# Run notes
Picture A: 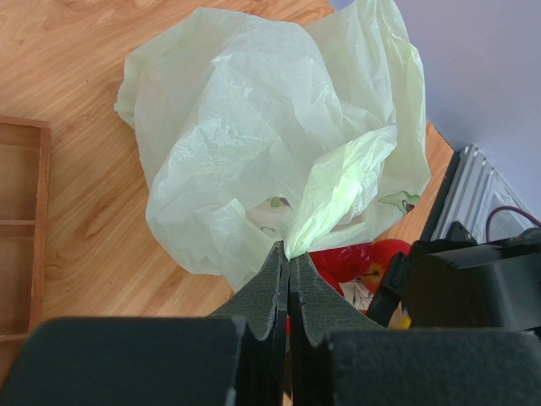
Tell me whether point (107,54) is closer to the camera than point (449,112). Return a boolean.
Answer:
True
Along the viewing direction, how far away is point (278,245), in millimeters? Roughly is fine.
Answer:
140 millimeters
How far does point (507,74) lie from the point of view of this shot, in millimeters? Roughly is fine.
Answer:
615 millimeters
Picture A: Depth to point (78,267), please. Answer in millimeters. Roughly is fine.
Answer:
342 millimeters
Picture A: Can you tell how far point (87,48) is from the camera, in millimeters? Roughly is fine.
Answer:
404 millimeters
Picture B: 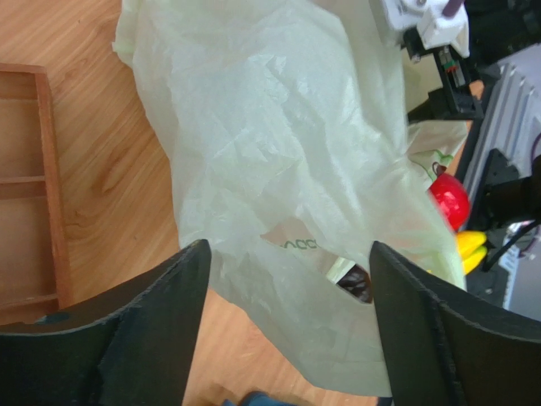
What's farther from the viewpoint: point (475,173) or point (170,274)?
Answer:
Point (475,173)
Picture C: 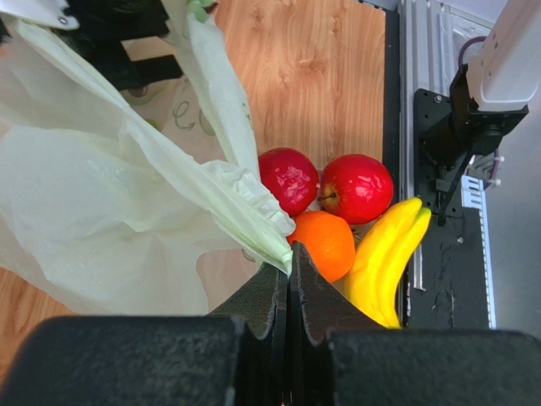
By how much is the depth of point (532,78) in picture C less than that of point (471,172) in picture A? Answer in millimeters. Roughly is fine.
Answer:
381 millimeters
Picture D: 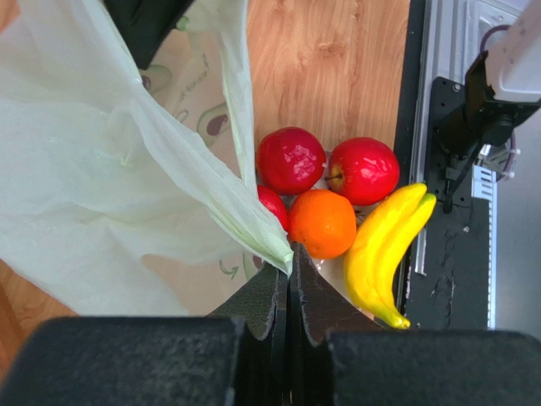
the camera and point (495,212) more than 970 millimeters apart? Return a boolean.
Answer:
False
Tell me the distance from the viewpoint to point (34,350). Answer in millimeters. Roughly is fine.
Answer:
33 millimeters
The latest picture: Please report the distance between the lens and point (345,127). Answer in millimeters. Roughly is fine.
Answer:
494 millimeters
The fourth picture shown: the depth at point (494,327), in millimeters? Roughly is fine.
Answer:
450 millimeters
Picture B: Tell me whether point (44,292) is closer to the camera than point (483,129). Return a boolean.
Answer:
True
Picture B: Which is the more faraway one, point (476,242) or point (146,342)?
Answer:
Point (476,242)
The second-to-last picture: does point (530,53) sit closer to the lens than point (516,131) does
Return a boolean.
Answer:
True
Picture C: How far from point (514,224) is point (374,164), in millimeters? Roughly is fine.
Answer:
281 millimeters
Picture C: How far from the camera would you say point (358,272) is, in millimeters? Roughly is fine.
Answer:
370 millimeters
